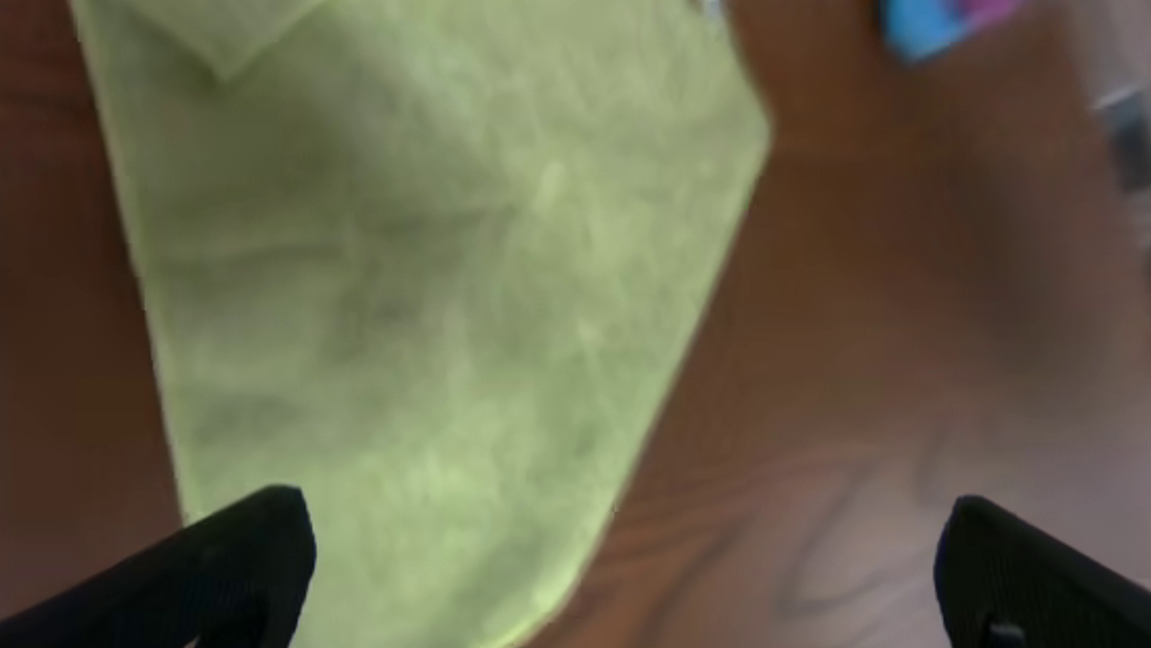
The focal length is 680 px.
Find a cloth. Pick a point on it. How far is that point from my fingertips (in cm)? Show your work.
Where the fingertips would meet: at (613, 527), depth: about 9.5 cm
Cloth: at (435, 124), depth: about 26.0 cm
Ahead = object depth - fingertip depth = 26.0 - 9.5 = 16.5 cm
Right of the fingertips: about -7.0 cm
Down from the fingertips: about -9.6 cm
Total distance = sqrt(ahead^2 + right^2 + down^2) = sqrt(16.5^2 + (-7.0)^2 + (-9.6)^2) = 20.3 cm
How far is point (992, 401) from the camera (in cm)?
45.2
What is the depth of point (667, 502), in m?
0.288
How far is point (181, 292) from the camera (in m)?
0.203
